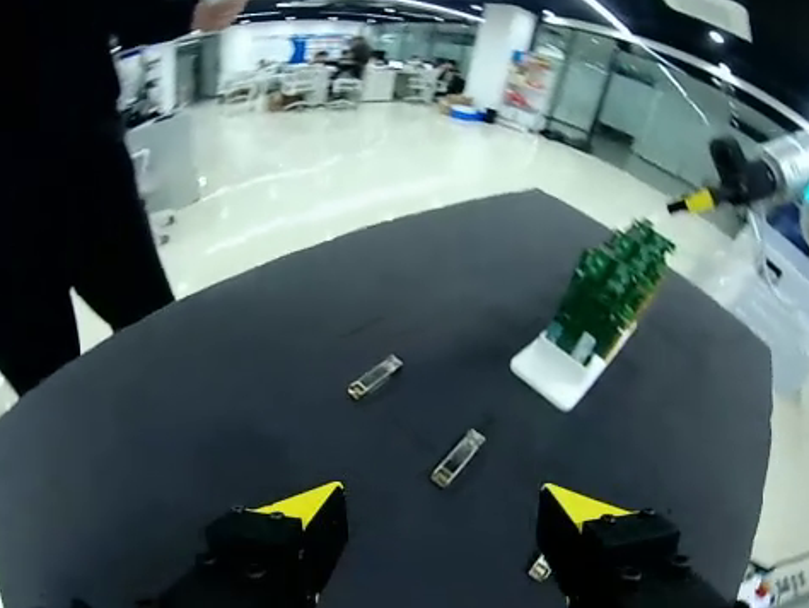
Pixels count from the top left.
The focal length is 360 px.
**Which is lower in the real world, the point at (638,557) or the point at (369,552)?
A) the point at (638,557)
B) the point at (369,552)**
B)

